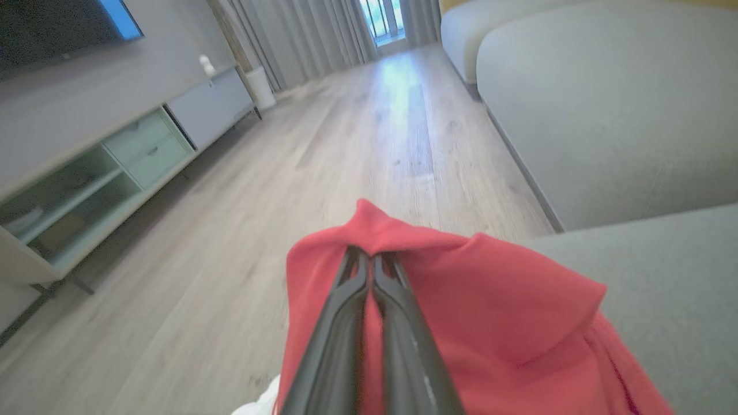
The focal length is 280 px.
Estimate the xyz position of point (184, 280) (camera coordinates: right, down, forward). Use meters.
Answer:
(-0.689, 0.227, 1.037)

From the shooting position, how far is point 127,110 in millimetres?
1735

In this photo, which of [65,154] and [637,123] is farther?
[65,154]

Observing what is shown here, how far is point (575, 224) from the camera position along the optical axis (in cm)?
51.4

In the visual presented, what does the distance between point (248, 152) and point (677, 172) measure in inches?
81.20

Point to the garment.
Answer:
(490, 300)

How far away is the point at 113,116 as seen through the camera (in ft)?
5.408

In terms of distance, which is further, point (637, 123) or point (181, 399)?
point (181, 399)

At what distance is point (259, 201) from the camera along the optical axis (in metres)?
1.340

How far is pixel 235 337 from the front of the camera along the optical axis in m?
0.765

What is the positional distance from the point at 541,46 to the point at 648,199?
589 mm

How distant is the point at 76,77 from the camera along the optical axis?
1.473 m

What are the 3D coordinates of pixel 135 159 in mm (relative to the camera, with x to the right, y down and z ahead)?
(-1204, -315, 1415)

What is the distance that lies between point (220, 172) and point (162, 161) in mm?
329

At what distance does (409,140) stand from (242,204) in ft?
2.850

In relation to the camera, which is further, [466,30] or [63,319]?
[466,30]

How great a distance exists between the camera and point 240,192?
4.885 feet

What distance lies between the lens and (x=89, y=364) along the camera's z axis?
84.8cm
